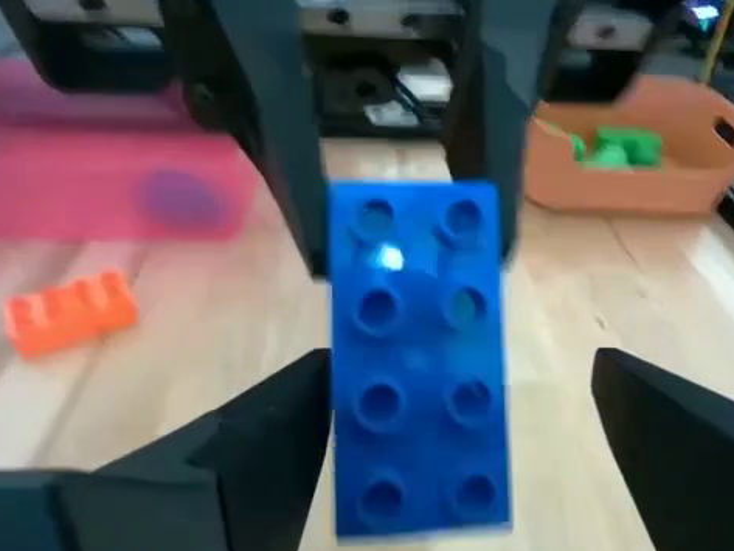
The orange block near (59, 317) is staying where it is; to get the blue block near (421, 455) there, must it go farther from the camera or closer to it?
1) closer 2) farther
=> 2
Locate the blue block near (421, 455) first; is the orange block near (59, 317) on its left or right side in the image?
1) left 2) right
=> 1
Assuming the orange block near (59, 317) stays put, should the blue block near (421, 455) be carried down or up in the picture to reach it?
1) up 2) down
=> 1
